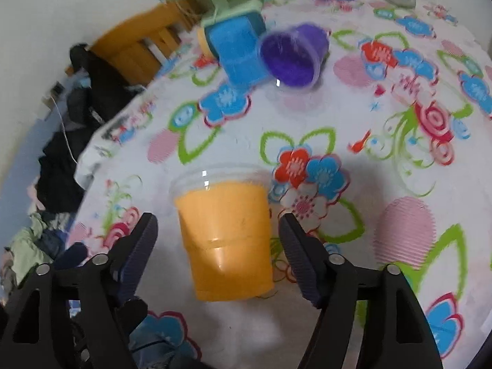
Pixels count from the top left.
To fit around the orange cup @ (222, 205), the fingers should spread 0.06 m.
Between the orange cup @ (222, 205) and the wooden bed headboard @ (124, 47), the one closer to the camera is the orange cup.
